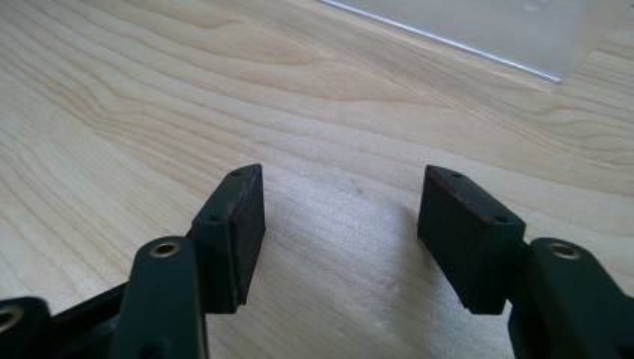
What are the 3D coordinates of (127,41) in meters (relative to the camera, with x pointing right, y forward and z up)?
(-0.091, 0.157, 0.067)

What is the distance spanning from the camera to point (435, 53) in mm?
151

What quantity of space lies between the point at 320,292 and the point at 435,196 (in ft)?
0.148

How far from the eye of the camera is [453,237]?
79mm

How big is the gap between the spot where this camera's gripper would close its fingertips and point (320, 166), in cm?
1.7

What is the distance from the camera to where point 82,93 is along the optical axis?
0.140 metres

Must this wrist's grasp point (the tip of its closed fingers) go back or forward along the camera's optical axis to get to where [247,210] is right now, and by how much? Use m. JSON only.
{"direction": "back", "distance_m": 0.034}

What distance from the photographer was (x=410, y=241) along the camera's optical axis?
4.27 inches

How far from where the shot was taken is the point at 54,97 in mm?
139

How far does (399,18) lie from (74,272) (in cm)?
16.8

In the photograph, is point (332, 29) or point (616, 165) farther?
point (332, 29)

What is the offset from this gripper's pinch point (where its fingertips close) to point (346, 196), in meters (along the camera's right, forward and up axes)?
(0.002, 0.004, 0.000)

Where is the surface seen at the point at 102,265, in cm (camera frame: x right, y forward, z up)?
(-6.9, 10.5, -2.8)

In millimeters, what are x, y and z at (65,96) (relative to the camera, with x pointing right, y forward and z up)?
(-109, 140, 36)

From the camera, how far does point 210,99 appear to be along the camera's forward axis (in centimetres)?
13.9

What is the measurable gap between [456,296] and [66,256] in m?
0.126

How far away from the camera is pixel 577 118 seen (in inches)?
5.25

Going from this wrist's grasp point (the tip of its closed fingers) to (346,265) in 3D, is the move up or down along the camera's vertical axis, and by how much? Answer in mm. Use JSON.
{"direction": "down", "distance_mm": 21}

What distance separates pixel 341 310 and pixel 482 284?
4.2cm

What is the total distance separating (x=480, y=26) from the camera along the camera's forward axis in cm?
13.9

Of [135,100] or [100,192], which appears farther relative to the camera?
[135,100]

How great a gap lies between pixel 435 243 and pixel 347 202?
3.6cm

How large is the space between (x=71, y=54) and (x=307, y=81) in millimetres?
113

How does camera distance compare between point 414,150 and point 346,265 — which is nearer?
point 346,265

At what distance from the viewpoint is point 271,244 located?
0.108 metres

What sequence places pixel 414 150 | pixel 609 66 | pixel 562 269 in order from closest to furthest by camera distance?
pixel 562 269 → pixel 414 150 → pixel 609 66

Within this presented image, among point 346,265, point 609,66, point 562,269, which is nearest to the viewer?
point 562,269
